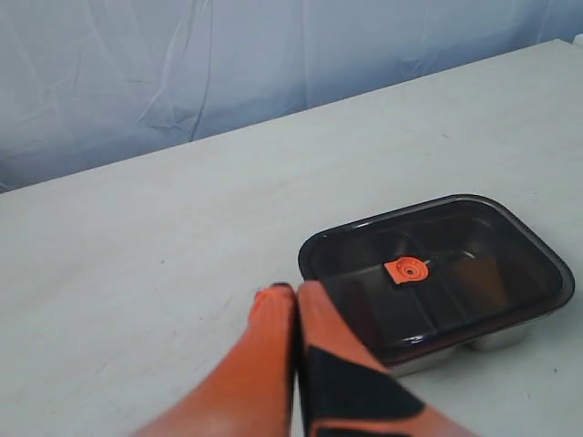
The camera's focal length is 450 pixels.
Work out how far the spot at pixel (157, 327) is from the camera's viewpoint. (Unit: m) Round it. 0.46 m
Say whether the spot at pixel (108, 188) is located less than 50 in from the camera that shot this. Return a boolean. True
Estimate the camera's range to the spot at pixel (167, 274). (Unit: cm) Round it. 51 cm
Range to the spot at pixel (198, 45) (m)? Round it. 0.69 m
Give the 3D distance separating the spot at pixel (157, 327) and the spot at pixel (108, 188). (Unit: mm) 258 mm
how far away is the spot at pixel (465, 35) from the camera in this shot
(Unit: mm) 913 mm
